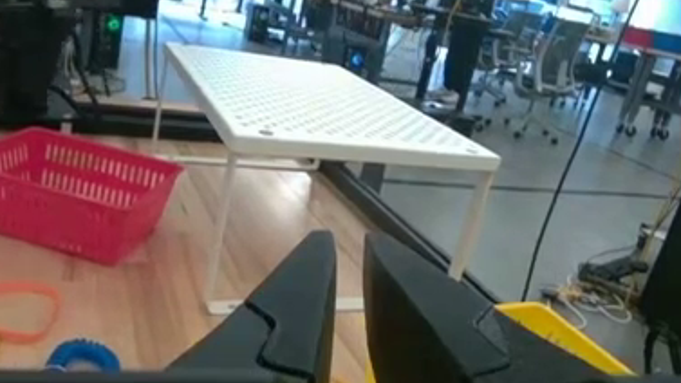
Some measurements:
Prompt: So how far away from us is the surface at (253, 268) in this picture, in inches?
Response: 19.6 inches.

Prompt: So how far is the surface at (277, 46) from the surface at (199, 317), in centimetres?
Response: 370.9 centimetres.

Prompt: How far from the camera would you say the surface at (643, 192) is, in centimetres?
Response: 414.6 centimetres.

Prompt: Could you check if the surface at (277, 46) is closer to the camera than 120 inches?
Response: No.

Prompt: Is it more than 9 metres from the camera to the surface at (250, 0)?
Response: No.

